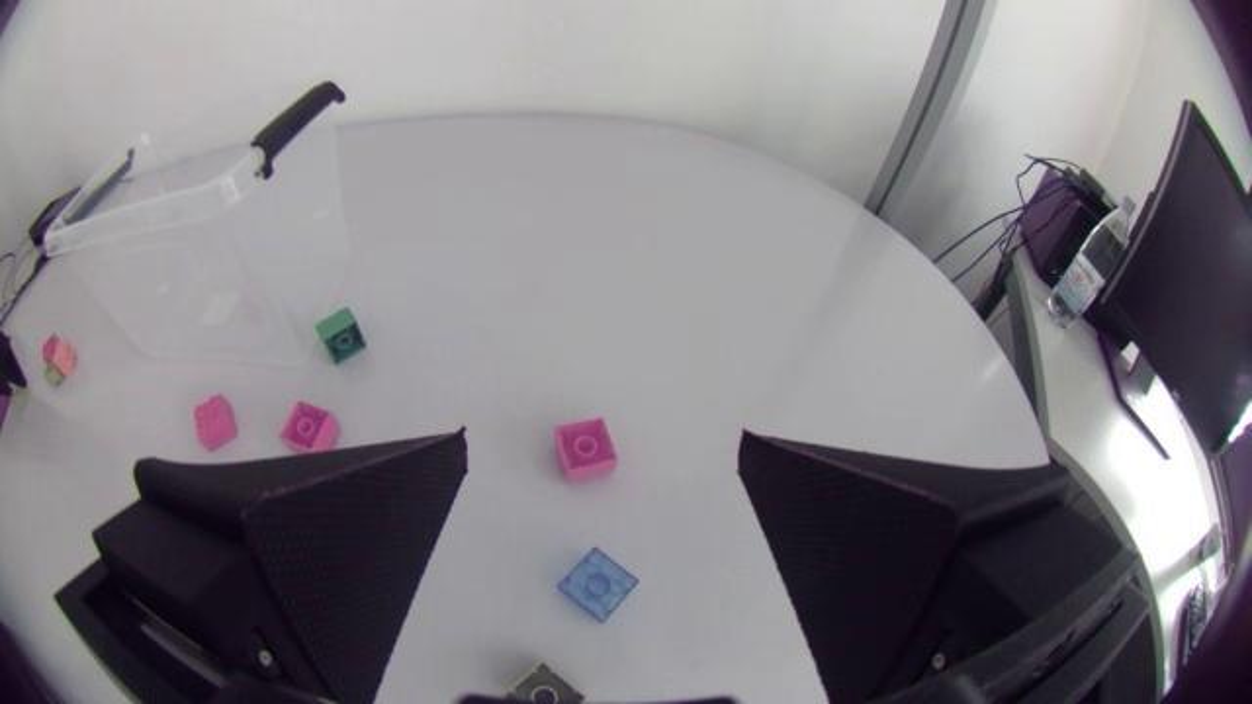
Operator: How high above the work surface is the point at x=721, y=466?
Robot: 0.0 centimeters
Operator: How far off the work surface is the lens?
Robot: 26.4 centimeters
